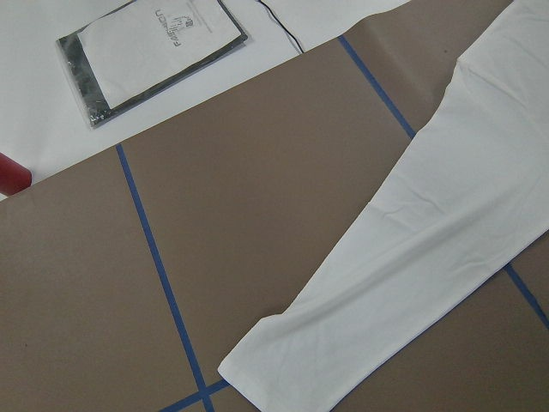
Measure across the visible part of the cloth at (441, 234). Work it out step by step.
Actual span: about 17.4 cm
Edges: (380, 187), (492, 274)
Span in pixels = sqrt((492 - 380)^2 + (274 - 187)^2) = 142 px
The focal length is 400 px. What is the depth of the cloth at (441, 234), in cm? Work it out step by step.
Depth = focal length * actual span / span in pixels = 400 * 17.4 / 142 = 49.0 cm
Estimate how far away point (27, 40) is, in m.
0.919
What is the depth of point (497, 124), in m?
0.554
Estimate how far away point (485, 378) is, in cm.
44.9
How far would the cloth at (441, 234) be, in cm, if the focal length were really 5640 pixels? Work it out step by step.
Depth = focal length * actual span / span in pixels = 5640 * 17.4 / 142 = 691.1 cm
